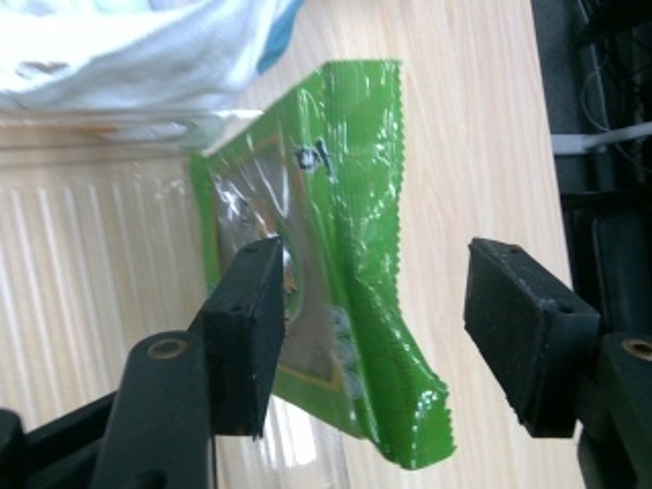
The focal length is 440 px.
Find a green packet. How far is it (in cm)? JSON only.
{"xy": [339, 204], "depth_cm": 12.4}
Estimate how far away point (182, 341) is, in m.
0.068
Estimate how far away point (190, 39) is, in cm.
14.4
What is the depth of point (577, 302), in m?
0.073
